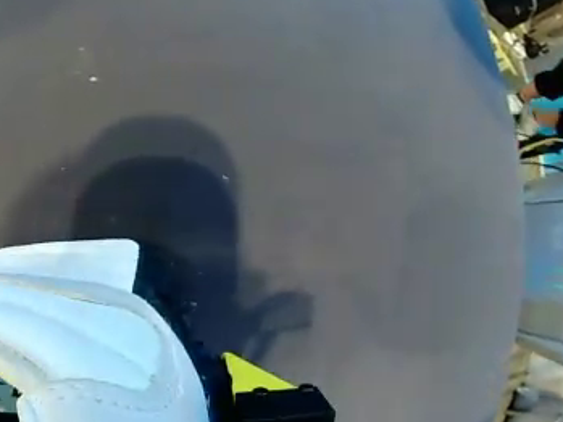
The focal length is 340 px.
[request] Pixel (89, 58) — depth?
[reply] 0.128 meters.
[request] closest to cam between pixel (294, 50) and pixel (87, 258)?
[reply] Pixel (87, 258).
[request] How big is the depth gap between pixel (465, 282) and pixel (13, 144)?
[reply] 0.089 meters.
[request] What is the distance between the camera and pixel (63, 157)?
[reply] 0.122 meters.
